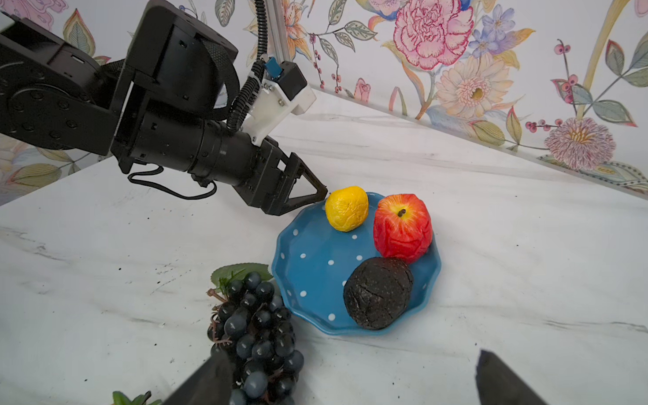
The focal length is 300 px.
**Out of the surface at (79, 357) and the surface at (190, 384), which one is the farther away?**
The surface at (79, 357)

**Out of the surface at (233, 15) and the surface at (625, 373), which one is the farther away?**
The surface at (233, 15)

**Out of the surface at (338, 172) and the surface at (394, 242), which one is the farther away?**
The surface at (338, 172)

